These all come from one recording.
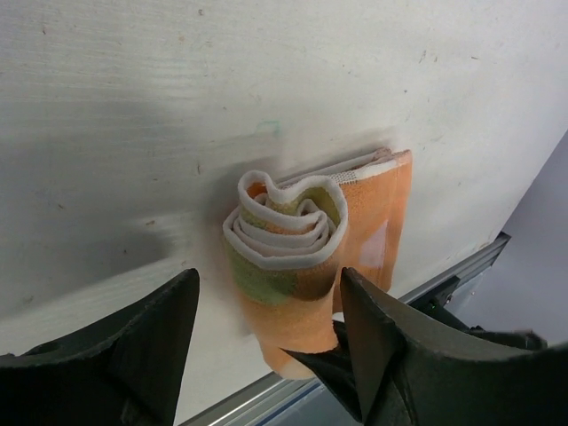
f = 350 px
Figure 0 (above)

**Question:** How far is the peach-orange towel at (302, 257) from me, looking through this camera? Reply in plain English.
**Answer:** The depth is 13.7cm.

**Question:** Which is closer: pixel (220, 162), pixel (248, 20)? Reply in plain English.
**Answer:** Looks like pixel (248, 20).

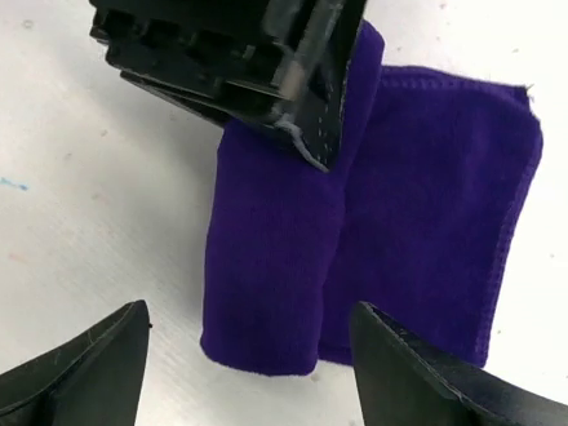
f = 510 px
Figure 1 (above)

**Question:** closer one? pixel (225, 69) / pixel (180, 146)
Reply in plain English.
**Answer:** Pixel (225, 69) is closer to the camera.

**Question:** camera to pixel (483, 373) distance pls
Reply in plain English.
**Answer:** About 9.5cm.

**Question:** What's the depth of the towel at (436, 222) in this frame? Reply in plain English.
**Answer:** Depth: 25.1cm.

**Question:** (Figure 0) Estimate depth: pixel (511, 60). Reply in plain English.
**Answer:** 26.5cm.

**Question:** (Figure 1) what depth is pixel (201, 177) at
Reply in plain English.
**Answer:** Close to 25.9cm.

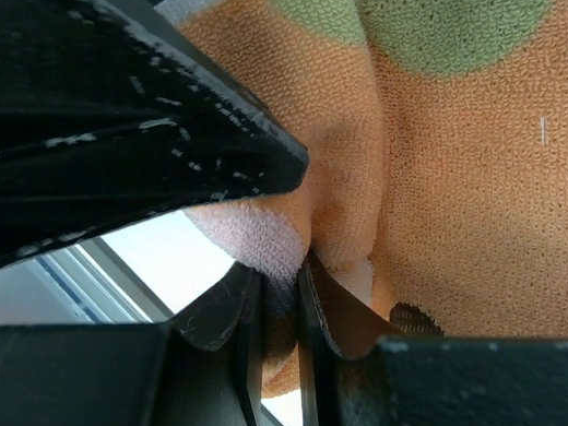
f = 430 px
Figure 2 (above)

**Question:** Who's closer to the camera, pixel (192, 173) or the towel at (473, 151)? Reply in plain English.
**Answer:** It looks like pixel (192, 173) is nearer.

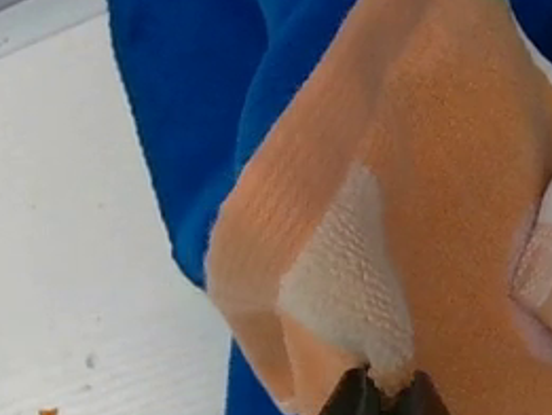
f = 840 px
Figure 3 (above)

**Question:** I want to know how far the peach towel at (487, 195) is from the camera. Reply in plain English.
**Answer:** 16.8cm from the camera.

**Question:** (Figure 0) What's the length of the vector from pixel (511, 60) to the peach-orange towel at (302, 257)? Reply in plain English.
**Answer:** It comes to 25.1cm.

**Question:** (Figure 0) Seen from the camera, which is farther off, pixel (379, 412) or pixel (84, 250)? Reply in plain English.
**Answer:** Probably pixel (84, 250).

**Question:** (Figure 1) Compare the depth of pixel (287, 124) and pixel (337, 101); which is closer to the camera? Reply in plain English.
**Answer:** Pixel (287, 124) is the nearer one.

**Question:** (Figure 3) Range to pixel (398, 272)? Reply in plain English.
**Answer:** Around 15.3cm.

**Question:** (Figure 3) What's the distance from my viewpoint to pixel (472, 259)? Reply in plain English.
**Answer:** 16.7cm.

